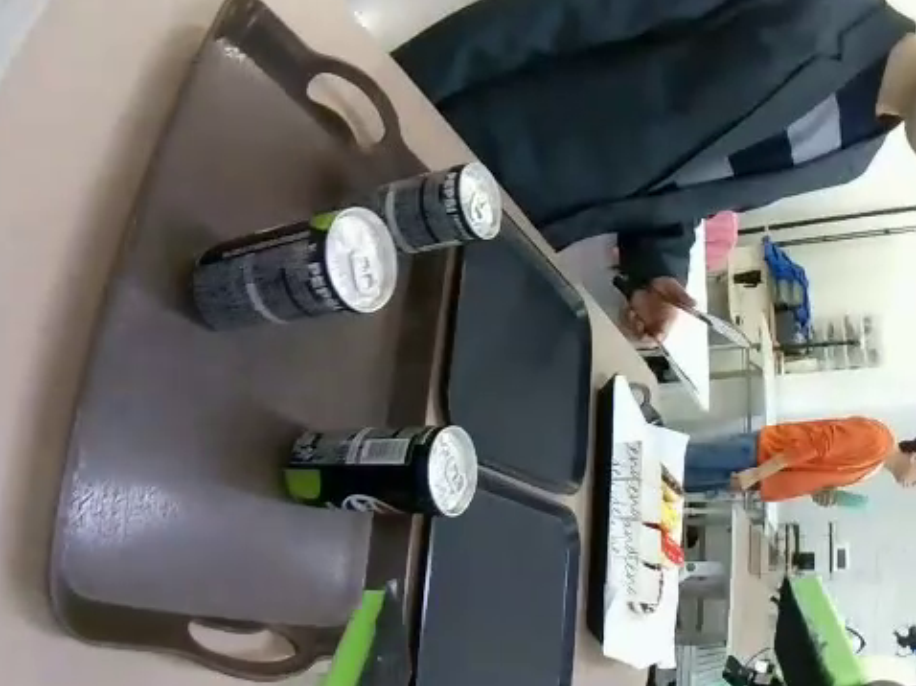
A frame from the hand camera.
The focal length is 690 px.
Can the hand, opened 20 millimetres, get around the Pepsi can? (Y/N) N
How far from the camera would you say the Pepsi can is (millimetres)? Digits only. 377
